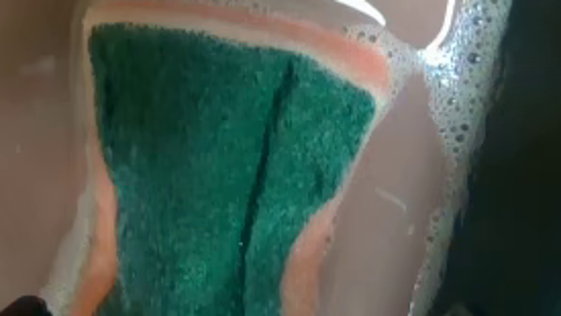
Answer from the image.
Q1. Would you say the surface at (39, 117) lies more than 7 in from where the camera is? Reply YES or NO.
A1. NO

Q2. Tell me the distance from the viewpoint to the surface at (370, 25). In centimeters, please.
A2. 12.5 cm

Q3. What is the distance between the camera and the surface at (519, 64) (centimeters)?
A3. 12.5 cm

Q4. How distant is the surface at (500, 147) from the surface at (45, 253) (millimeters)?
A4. 93 mm

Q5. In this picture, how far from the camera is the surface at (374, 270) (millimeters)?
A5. 143 mm

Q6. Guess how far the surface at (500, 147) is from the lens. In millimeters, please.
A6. 129 mm

